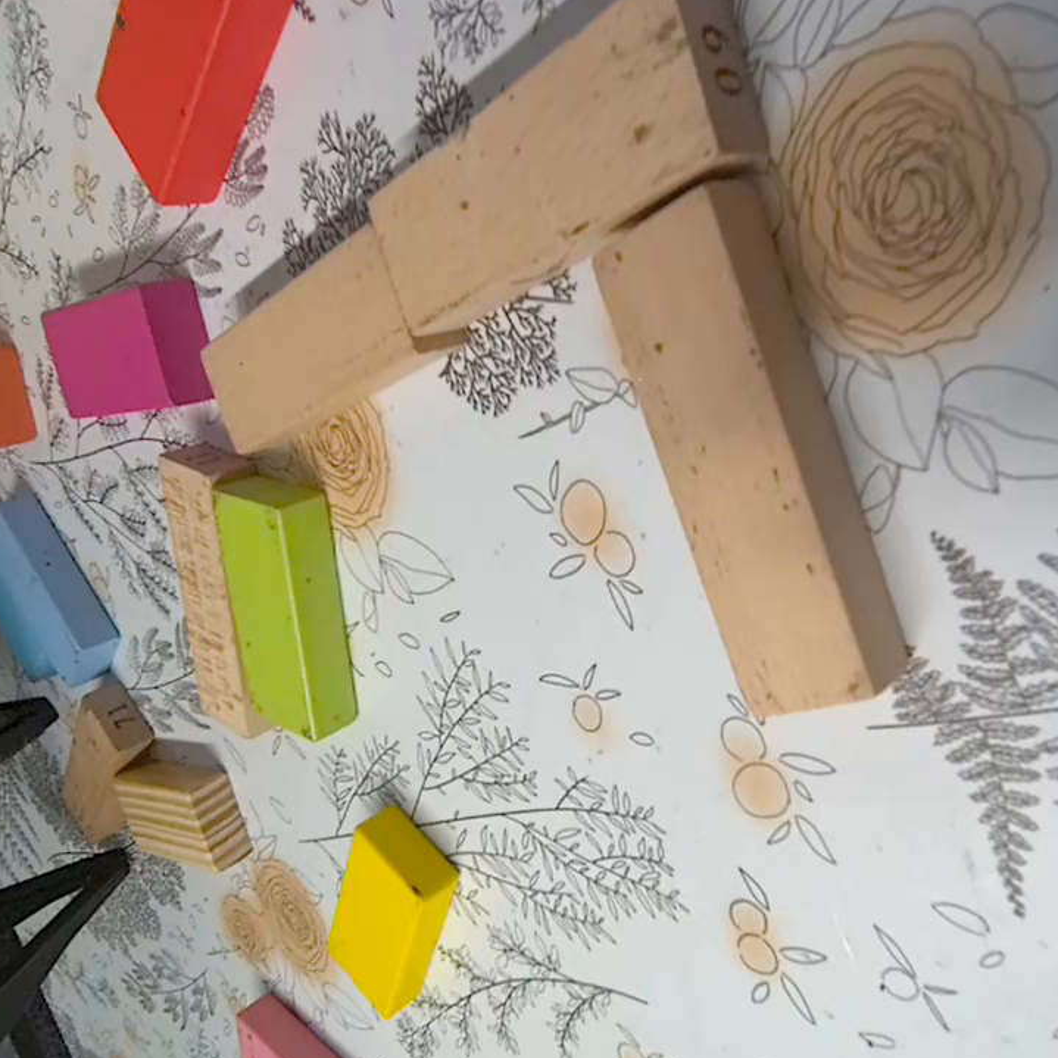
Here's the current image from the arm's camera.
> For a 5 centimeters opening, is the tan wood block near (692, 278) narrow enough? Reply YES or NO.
YES
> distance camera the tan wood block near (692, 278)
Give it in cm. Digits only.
15.0
